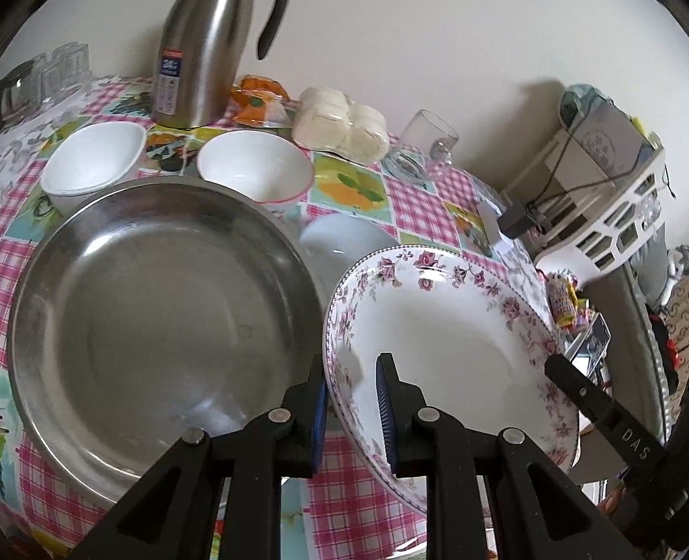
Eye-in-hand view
How far back from the lens is the spot at pixel (217, 148)? -> roughly 23 centimetres
Of the spot at pixel (296, 187) and the steel pan seen at (159, 314), which is a longer way from the camera? -> the spot at pixel (296, 187)
Camera-to-spot at pixel (468, 105) range? -> roughly 51 centimetres
Going by depth from the camera, is the spot at pixel (117, 324) the nearer one relative to the spot at pixel (546, 293)? Write 1 for yes and 0 for no. -> 1
How much distance separates the camera from the floral plate seen at (443, 342)? -> roughly 18 centimetres
